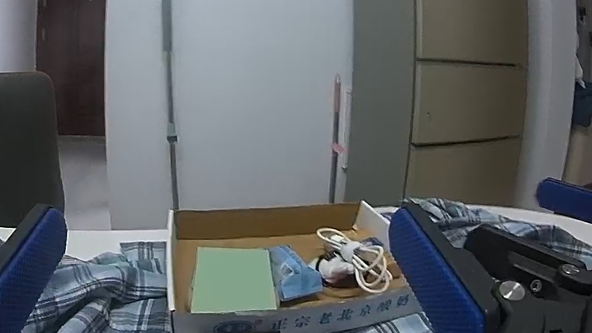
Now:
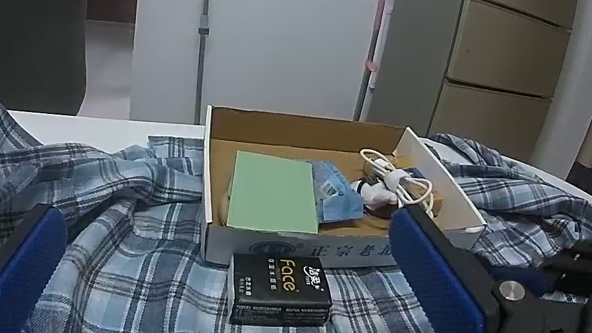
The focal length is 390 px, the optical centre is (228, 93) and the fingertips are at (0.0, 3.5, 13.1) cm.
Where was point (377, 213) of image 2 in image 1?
[337, 285]
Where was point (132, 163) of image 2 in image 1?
[104, 267]
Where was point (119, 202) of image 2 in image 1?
[95, 300]
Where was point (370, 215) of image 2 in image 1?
[330, 287]
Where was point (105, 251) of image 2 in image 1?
out of view
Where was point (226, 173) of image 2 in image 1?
[189, 268]
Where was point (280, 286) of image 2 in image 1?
out of view
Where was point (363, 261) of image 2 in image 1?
[324, 328]
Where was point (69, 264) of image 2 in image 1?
out of view
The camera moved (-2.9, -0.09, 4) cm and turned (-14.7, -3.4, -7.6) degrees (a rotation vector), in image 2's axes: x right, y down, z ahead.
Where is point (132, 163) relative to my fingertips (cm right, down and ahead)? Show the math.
In image 1: (104, 267)
Lens distortion: too large to triangulate
Estimated depth ≈ 31.1 cm
Right of the camera ≈ -7.9 cm
Down from the camera ≈ 5.8 cm
Offset = (right, down, depth) - fingertips = (-7.9, 5.8, 31.1) - (0.0, 3.5, 13.1) = (-7.9, 2.3, 18.0) cm
Would the fingertips close on that exact spot? no
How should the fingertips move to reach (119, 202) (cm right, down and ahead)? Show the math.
In image 1: (95, 300)
Lens distortion: too large to triangulate
Estimated depth ≈ 28.3 cm
Right of the camera ≈ -8.3 cm
Down from the camera ≈ 8.3 cm
Offset = (right, down, depth) - fingertips = (-8.3, 8.3, 28.3) - (0.0, 3.5, 13.1) = (-8.3, 4.8, 15.2) cm
Would the fingertips close on that exact spot? no
